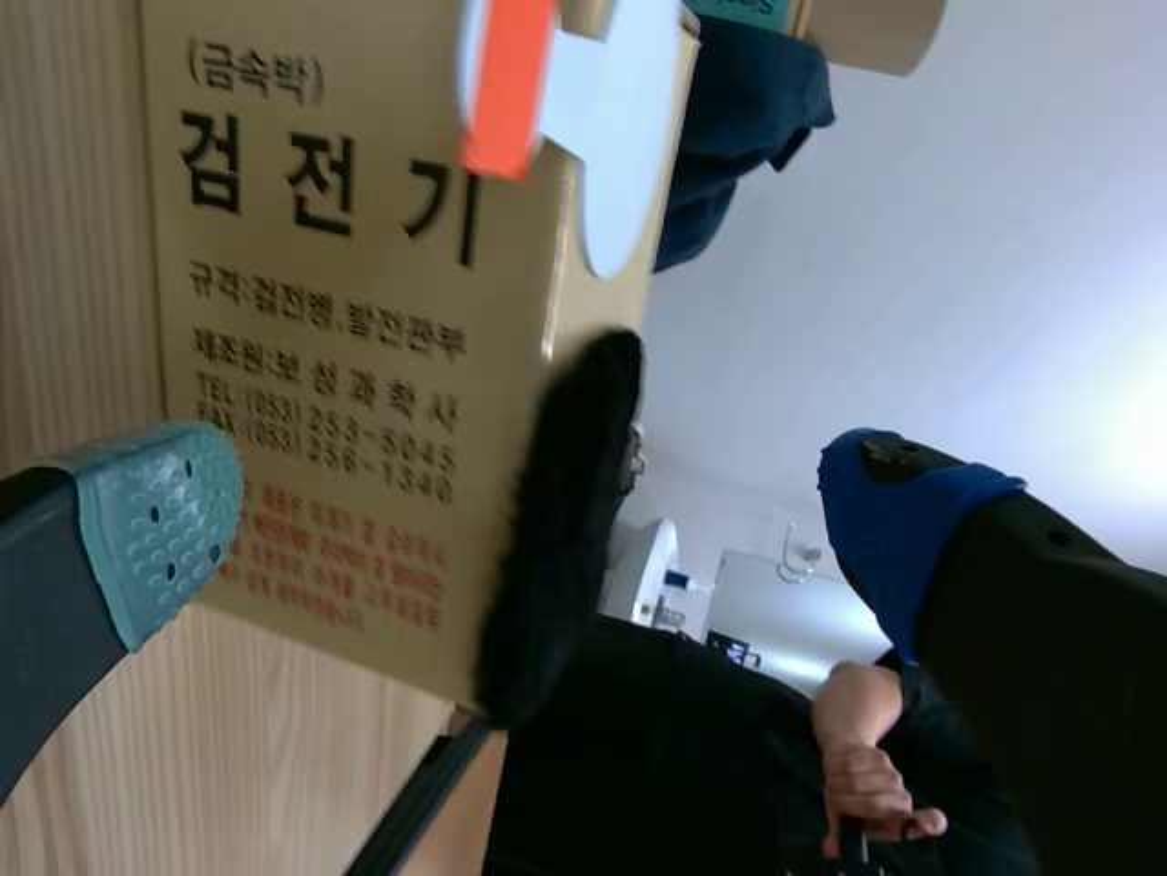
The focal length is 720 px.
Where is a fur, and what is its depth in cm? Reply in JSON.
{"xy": [568, 530], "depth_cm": 16.4}
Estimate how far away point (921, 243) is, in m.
1.281
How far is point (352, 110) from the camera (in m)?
0.137
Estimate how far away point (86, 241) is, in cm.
15.5
